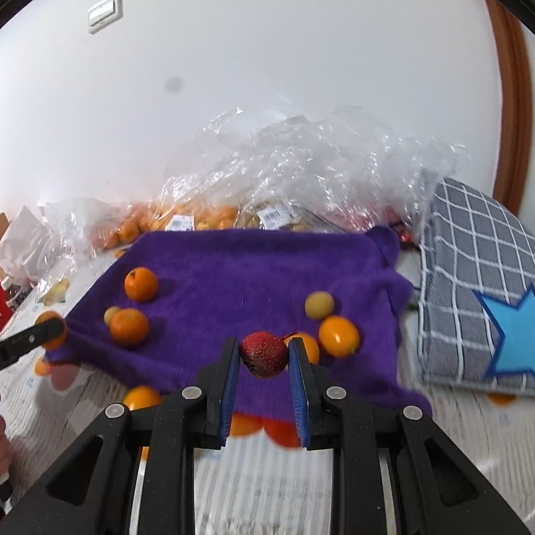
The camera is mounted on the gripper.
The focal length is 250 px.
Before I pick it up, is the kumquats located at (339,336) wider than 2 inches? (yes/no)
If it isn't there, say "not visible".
No.
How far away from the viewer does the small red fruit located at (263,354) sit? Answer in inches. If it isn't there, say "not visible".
4.6 inches.
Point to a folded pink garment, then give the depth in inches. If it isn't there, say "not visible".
not visible
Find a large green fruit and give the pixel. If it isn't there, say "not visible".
not visible
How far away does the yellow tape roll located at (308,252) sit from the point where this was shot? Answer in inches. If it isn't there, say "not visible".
not visible
